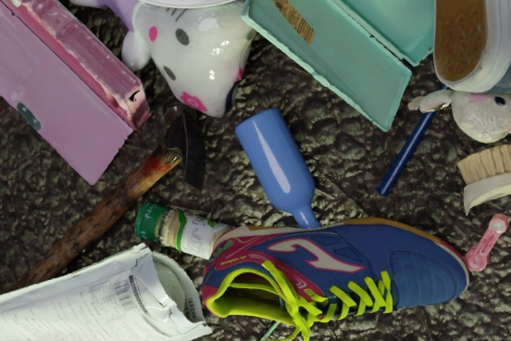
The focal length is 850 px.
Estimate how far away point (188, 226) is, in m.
0.834
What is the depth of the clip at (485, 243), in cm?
77.7
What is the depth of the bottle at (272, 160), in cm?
81.2
